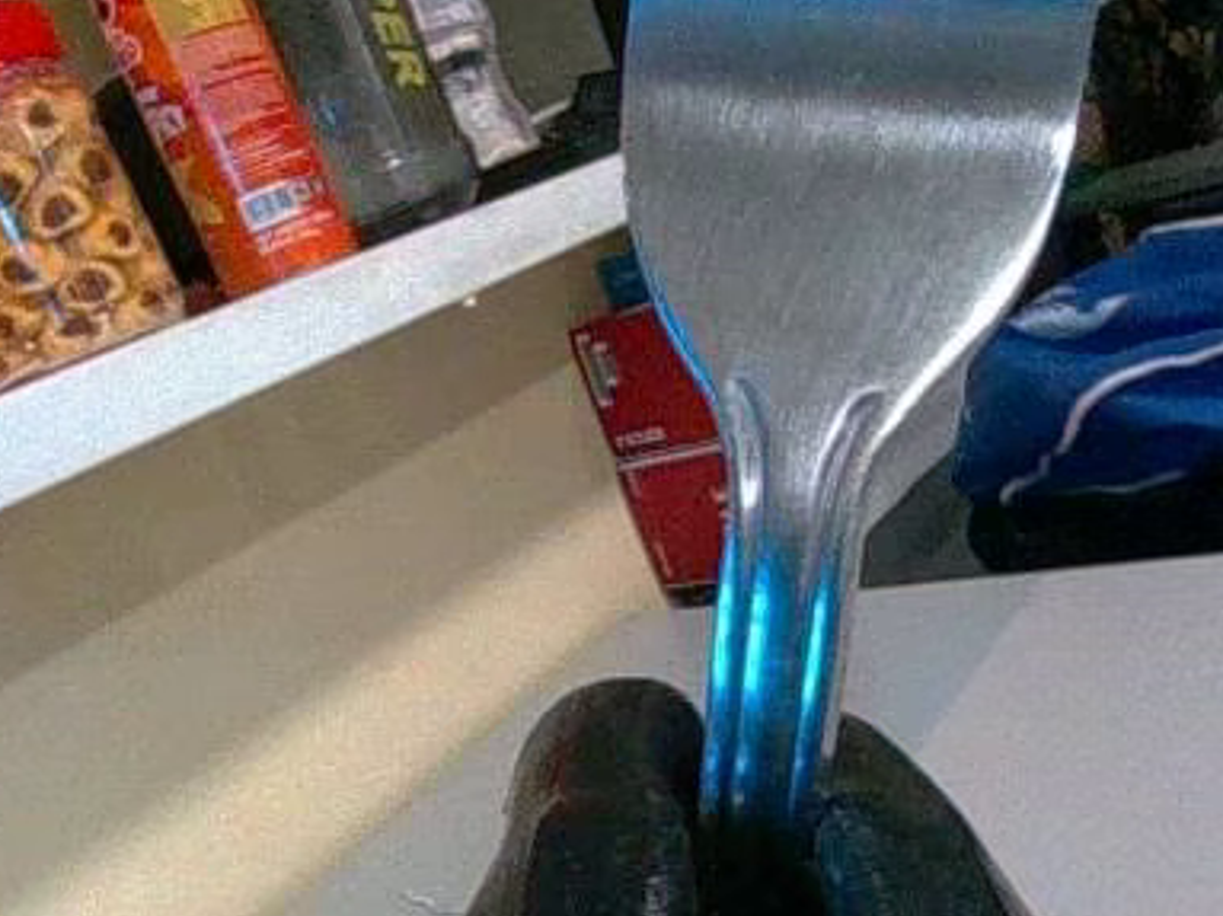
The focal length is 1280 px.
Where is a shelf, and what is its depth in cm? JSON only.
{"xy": [205, 359], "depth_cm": 48.4}
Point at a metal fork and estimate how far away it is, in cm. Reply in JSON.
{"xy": [857, 183], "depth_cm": 9.4}
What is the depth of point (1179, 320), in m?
0.76
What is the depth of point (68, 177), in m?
0.53
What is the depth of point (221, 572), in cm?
72.0
